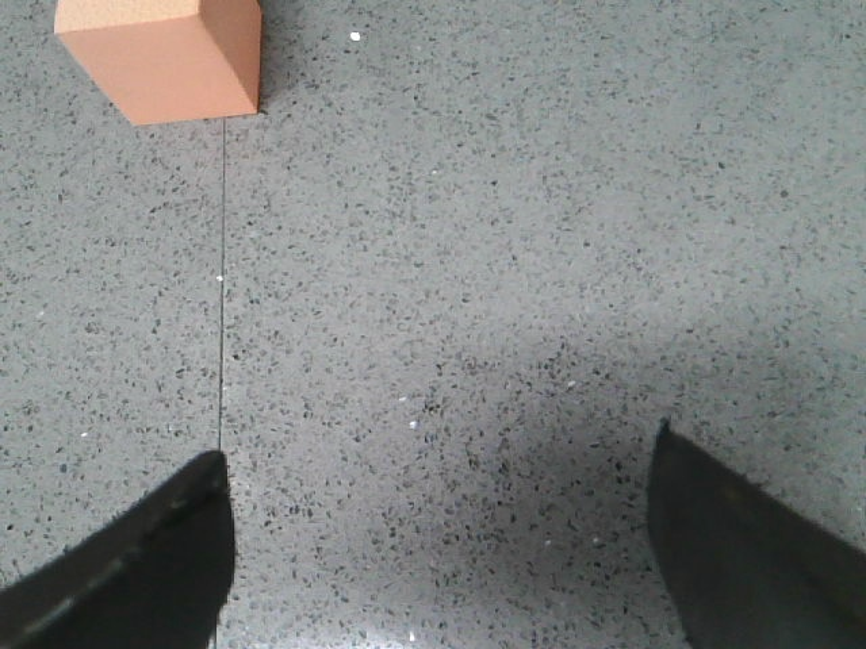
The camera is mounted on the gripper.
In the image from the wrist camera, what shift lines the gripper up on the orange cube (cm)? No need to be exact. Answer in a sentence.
I'd say 11 cm to the left and 7 cm up.
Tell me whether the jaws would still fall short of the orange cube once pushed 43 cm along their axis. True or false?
false
